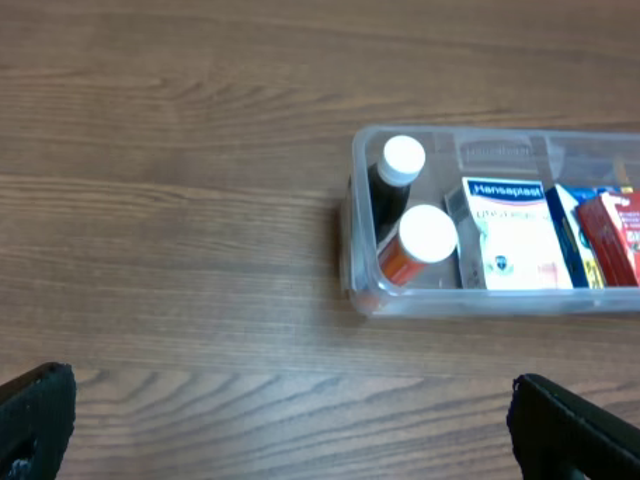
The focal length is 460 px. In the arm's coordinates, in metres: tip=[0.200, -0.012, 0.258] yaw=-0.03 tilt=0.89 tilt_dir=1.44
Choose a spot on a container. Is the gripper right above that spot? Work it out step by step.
Container: pixel (542, 141)
Where the gripper would land: (241, 422)
Error right in the picture ≈ 0.221 m
Error up in the picture ≈ 0.205 m
Picture right, in the arm's axes = (cos(yaw), sin(yaw)) = (cos(-0.03), sin(-0.03)) = (1.000, -0.030)
Picture up, in the arm's axes = (-sin(yaw), cos(yaw)) = (0.030, 1.000)
Move = error right × picture right + error up × picture up = 0.221 × (1.000, -0.030) + 0.205 × (0.030, 1.000) = (0.227, 0.198) m
New position = tip + move = (0.200, -0.012) + (0.227, 0.198) = (0.427, 0.186) m
Distance to move = √(0.227² + 0.198²) = 0.301 m
Lined up (within 0.02 m)? 0.301 ≥ 0.02, so no
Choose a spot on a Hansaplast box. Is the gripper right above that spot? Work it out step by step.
Hansaplast box: pixel (501, 230)
Where the gripper would land: (241, 422)
Error right in the picture ≈ 0.205 m
Error up in the picture ≈ 0.148 m
Picture right, in the arm's axes = (cos(yaw), sin(yaw)) = (cos(-0.03), sin(-0.03)) = (1.000, -0.030)
Picture up, in the arm's axes = (-sin(yaw), cos(yaw)) = (0.030, 1.000)
Move = error right × picture right + error up × picture up = 0.205 × (1.000, -0.030) + 0.148 × (0.030, 1.000) = (0.209, 0.142) m
New position = tip + move = (0.200, -0.012) + (0.209, 0.142) = (0.409, 0.130) m
Distance to move = √(0.209² + 0.142²) = 0.253 m
Lined up (within 0.02 m)? 0.253 ≥ 0.02, so no
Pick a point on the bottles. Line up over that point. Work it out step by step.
Bottles: pixel (427, 235)
Where the gripper would land: (241, 422)
Error right in the picture ≈ 0.096 m
Error up in the picture ≈ 0.098 m
Picture right, in the arm's axes = (cos(yaw), sin(yaw)) = (cos(-0.03), sin(-0.03)) = (1.000, -0.030)
Picture up, in the arm's axes = (-sin(yaw), cos(yaw)) = (0.030, 1.000)
Move = error right × picture right + error up × picture up = 0.096 × (1.000, -0.030) + 0.098 × (0.030, 1.000) = (0.099, 0.095) m
New position = tip + move = (0.200, -0.012) + (0.099, 0.095) = (0.299, 0.083) m
Distance to move = √(0.099² + 0.095²) = 0.137 m
Lined up before moving (within 0.02 m)? 0.137 ≥ 0.02, so no
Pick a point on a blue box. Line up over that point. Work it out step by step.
Blue box: pixel (570, 235)
Where the gripper would land: (241, 422)
Error right in the picture ≈ 0.277 m
Error up in the picture ≈ 0.154 m
Picture right, in the arm's axes = (cos(yaw), sin(yaw)) = (cos(-0.03), sin(-0.03)) = (1.000, -0.030)
Picture up, in the arm's axes = (-sin(yaw), cos(yaw)) = (0.030, 1.000)
Move = error right × picture right + error up × picture up = 0.277 × (1.000, -0.030) + 0.154 × (0.030, 1.000) = (0.282, 0.146) m
New position = tip + move = (0.200, -0.012) + (0.282, 0.146) = (0.482, 0.134) m
Distance to move = √(0.282² + 0.146²) = 0.318 m
Lined up before moving (within 0.02 m)? 0.318 ≥ 0.02, so no
